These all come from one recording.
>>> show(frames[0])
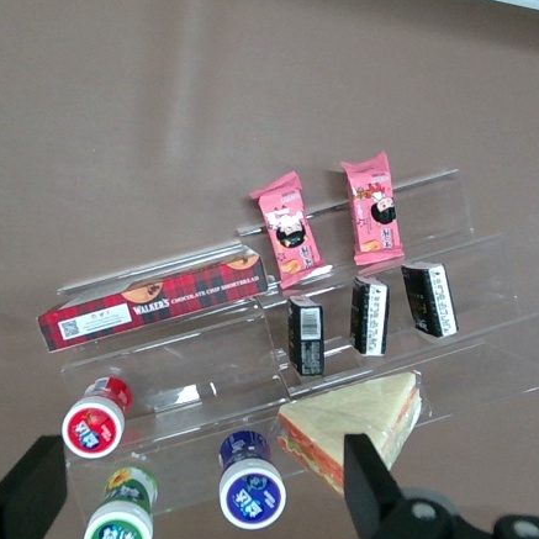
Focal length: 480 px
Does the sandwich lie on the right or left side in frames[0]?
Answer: right
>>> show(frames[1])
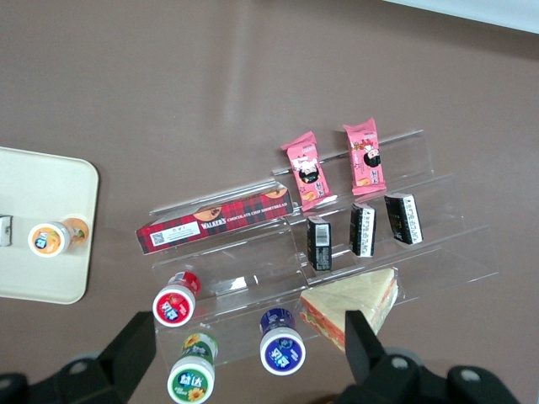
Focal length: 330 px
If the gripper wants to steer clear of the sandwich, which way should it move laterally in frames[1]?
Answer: left
